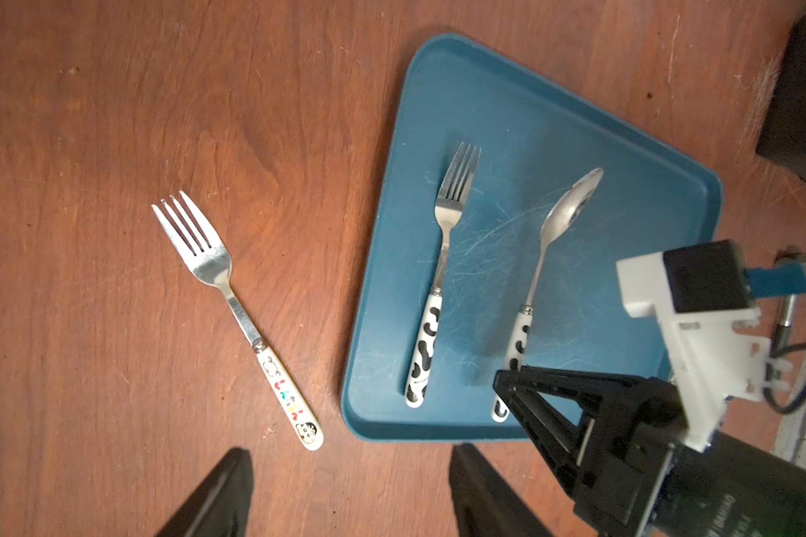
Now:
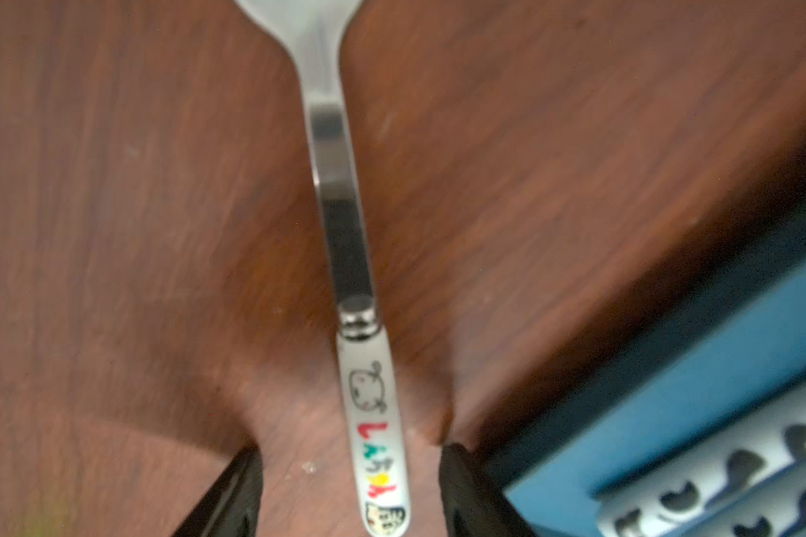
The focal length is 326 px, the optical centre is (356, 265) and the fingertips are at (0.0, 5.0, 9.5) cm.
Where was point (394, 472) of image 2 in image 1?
[298, 402]
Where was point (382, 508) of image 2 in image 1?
[302, 425]
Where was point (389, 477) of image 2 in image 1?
[297, 405]
